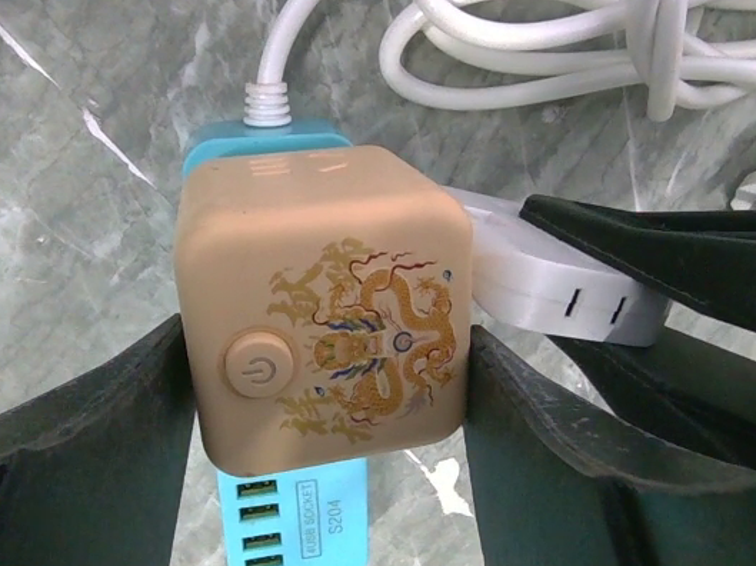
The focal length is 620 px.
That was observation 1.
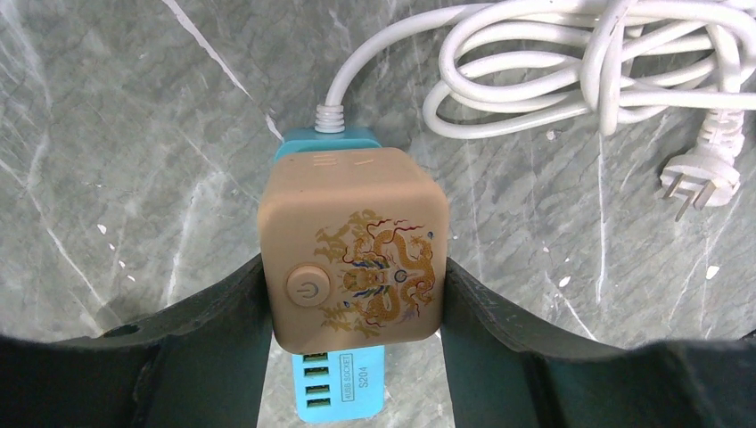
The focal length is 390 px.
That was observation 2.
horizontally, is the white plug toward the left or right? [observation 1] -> right
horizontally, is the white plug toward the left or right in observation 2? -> right
